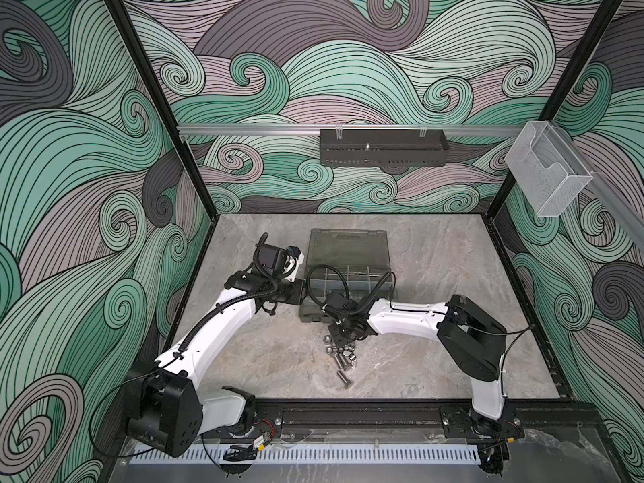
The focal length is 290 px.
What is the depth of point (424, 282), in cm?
102.9
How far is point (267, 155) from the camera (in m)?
1.065
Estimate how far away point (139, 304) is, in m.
0.830
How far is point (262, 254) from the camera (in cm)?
64.5
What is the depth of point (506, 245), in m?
1.182
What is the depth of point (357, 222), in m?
1.216
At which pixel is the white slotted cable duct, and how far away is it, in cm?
(459, 454), 70.9 cm
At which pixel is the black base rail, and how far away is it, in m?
(539, 418), 0.754 m
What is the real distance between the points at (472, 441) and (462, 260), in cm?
56.8
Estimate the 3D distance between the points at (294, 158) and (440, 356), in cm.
82.0
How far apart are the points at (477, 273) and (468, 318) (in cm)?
57.3
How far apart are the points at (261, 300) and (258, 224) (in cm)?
67.2
